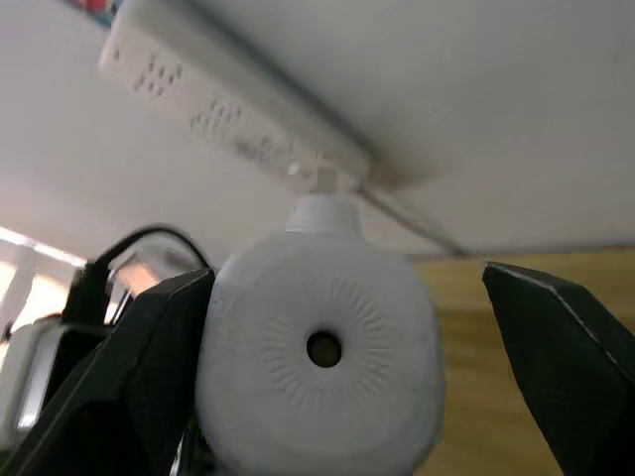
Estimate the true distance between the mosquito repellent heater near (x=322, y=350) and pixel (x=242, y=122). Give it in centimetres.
Around 19.8 cm
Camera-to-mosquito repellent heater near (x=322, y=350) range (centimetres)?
Around 8.2 cm
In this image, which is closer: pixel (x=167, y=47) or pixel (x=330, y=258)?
Pixel (x=330, y=258)
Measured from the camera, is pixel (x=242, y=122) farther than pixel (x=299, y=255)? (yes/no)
Yes
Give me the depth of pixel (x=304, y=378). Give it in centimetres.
Around 7.7 cm
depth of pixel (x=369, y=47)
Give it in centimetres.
Around 19.7 cm
